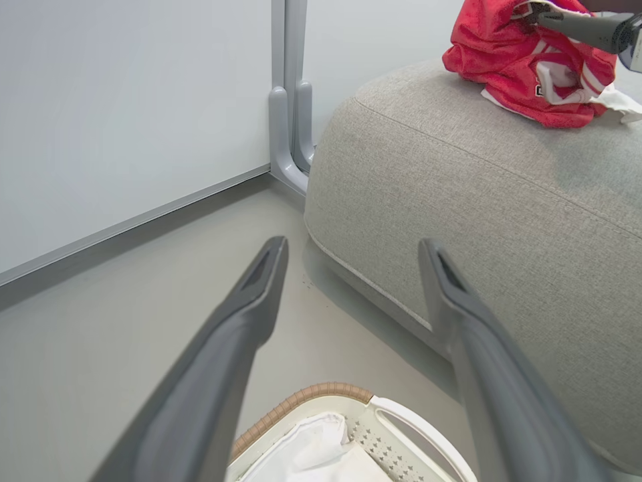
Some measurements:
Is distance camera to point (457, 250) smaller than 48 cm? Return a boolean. True
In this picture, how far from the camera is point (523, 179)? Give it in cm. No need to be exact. Around 30 cm
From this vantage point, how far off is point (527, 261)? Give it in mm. Around 296 mm
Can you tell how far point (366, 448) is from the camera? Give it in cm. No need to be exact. Around 35 cm
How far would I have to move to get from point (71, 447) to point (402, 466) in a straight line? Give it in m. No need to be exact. Around 0.40 m
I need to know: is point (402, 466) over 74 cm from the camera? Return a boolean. False
